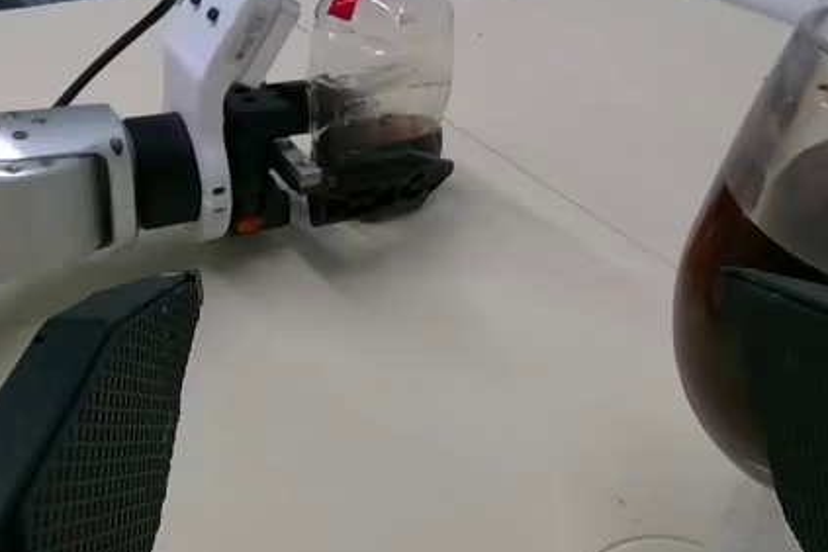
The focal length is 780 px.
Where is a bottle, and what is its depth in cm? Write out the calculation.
Pixel: (380, 63)
Edge pixels: (315, 24), (453, 31)
Apparent span = sqrt((453 - 315)**2 + (31 - 24)**2) = 138 px
Real span ~ 6.6 cm
Depth = focal length * real span / apparent span = 780 * 6.6 / 138 = 37.3 cm
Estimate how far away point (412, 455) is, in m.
0.279
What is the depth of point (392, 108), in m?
0.354
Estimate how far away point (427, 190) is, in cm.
39.5
